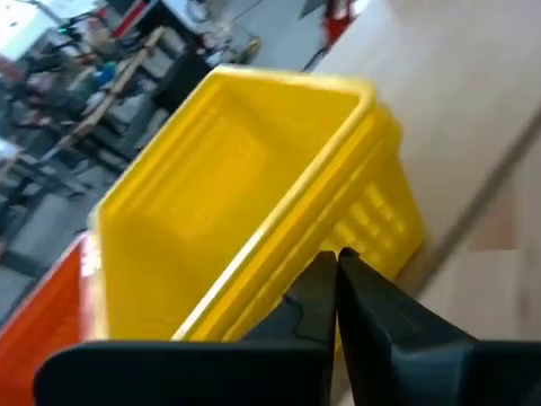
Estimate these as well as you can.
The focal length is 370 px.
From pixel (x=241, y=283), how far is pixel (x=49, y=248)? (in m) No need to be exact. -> 4.30
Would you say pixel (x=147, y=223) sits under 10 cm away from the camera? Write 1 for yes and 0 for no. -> 0
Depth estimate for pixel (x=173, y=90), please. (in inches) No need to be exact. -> 120
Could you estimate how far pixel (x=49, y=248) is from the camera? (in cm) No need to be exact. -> 380
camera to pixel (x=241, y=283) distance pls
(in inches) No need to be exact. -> 4
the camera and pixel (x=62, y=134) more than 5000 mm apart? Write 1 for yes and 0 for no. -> 0
